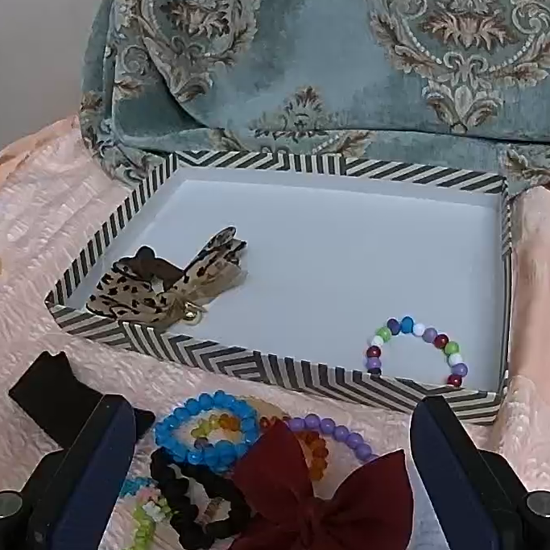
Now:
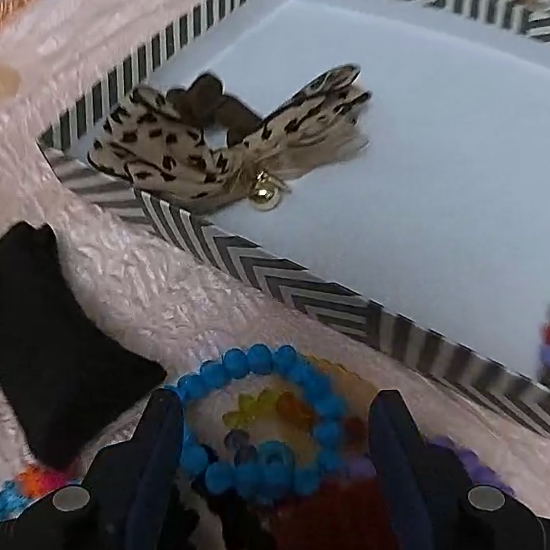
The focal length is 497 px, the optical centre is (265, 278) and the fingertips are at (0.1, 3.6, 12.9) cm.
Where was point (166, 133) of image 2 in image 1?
[131, 286]
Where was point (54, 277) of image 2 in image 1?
[75, 383]
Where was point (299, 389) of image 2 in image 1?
[229, 411]
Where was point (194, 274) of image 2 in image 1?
[159, 367]
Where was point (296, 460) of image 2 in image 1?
[234, 443]
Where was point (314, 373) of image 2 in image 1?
[237, 401]
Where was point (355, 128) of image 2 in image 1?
[238, 267]
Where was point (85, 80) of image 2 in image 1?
[59, 258]
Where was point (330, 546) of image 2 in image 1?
[258, 467]
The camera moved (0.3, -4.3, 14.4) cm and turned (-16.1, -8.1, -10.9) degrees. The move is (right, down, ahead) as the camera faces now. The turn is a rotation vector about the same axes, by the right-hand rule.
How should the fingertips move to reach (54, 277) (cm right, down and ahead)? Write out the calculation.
Same point in image 1: (75, 383)
Lens distortion: large, but it has little effect on this depth
Without the rotation = (75, 383) rotated by (16.1, 8.1, 10.9) degrees = (151, 212)
Disparity in x = 151 - 54 = 97 px
Pixels from centre = 151 - 265 = -114 px
Depth = (focal length * move right - pixels from centre * move ahead) / disparity = (497 * 0.3 - (-114) * 14.4) / 97 = (149.1 - (-1641.6)) / 97 = 1790.7 / 97 = 18.5 cm
Right of the camera ≈ -8.4 cm
Down from the camera ≈ 0.0 cm
Offset = (right, down, depth) - fingertips = (-8.4, 0.0, 18.5) - (0.1, 3.6, 12.9) = (-8.5, -3.6, 5.6) cm
Between the fingers? no
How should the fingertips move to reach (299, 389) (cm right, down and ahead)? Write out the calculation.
Same point in image 1: (229, 411)
Lens distortion: small
Without the rotation = (229, 411) rotated by (16.1, 8.1, 10.9) degrees = (289, 267)
Disparity in y = 267 - 389 = -122 px
Pixels from centre = 267 - 278 = -11 px
Depth = (focal length * move down - pixels from centre * move ahead) / disparity = (497 * (-4.3) - (-11) * 14.4) / (-122) = (-2137.1 - (-158.4)) / (-122) = -1978.7 / (-122) = 16.2 cm
Right of the camera = (x - centre x) * depth / focal length = (299 - 265) * 16.2 / 497 = 1.1 cm
Down from the camera = (y - centre y) * depth / focal length = (389 - 278) * 16.2 / 497 = 3.6 cm
Offset = (right, down, depth) - fingertips = (1.1, 3.6, 16.2) - (0.1, 3.6, 12.9) = (1.0, 0.0, 3.3) cm
Between the fingers? no
